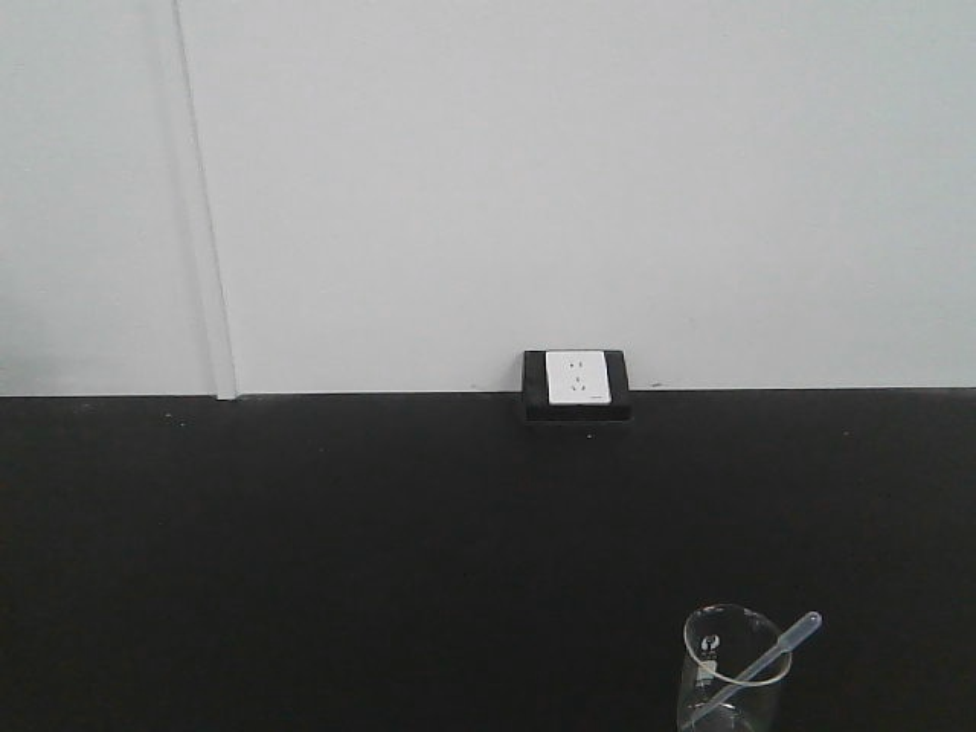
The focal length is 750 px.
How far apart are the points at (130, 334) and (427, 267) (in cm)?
44.5
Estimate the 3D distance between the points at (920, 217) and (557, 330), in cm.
51.8
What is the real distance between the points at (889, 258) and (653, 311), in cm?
33.7
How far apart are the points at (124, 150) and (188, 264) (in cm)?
16.4
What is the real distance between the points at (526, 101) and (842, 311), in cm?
55.2
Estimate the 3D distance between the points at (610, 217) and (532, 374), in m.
0.243
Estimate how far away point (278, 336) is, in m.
1.074
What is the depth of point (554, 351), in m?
1.085
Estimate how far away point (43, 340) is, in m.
1.072
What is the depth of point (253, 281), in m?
1.042
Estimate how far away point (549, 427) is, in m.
1.037
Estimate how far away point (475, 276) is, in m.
1.057
